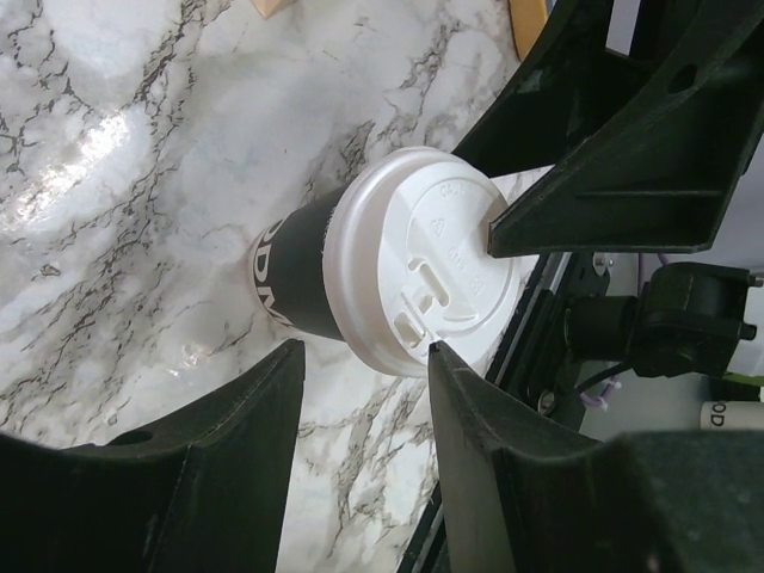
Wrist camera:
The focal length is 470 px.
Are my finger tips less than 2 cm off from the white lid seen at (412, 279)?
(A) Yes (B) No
(B) No
